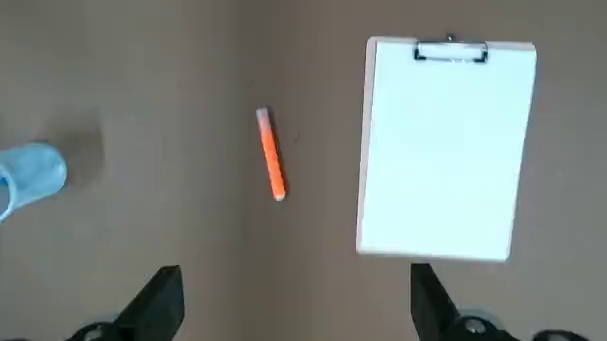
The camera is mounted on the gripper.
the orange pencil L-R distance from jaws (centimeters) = 6.8 left
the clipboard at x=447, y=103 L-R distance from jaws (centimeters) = 17.9 right
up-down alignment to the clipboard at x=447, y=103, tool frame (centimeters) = 4.8 up
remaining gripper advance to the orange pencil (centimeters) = 39.1
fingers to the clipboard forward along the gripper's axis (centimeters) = 38.0
